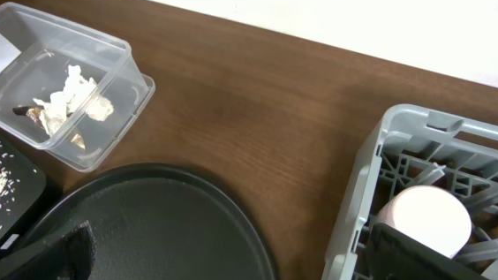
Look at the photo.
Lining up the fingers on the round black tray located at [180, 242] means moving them 6 centimetres left and 21 centimetres down.
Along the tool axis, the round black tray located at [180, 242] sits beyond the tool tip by 20 centimetres.
